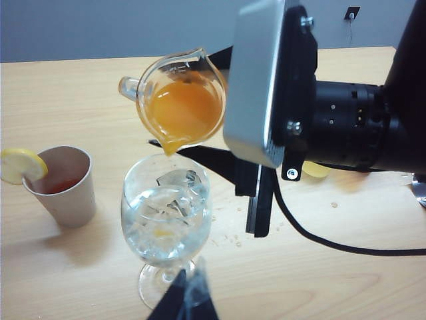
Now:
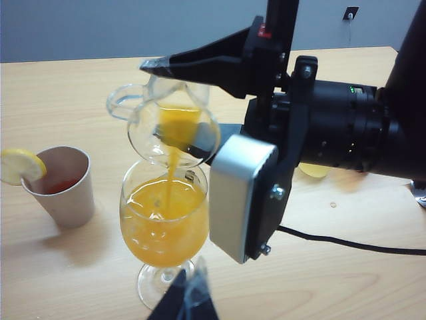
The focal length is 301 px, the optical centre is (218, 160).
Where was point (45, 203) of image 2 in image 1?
[46, 202]
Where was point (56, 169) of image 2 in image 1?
[58, 168]
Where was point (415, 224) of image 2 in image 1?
[416, 224]
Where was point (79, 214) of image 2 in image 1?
[80, 214]
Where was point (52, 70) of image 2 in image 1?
[52, 70]
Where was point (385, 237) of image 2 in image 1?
[386, 237]
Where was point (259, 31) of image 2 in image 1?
moved
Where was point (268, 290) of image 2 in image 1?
[269, 290]
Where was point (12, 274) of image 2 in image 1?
[13, 274]
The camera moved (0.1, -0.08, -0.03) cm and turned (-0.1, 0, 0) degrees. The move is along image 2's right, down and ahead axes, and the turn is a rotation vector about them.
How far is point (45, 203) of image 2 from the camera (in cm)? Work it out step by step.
Match in image 1: (46, 202)
Lens distortion: small
Without the rotation = (46, 202) rotated by (0.1, 0, 0) degrees = (46, 201)
Disparity in y = 201 - 203 = -2 px, too small to triangulate
Depth ≈ 34.7 cm
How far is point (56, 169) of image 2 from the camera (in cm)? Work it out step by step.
Match in image 1: (58, 168)
Lens distortion: small
Without the rotation = (58, 168) rotated by (0.1, 0, 0) degrees = (58, 167)
Disparity in x = 58 - 56 = 2 px, too small to triangulate
Depth ≈ 39.0 cm
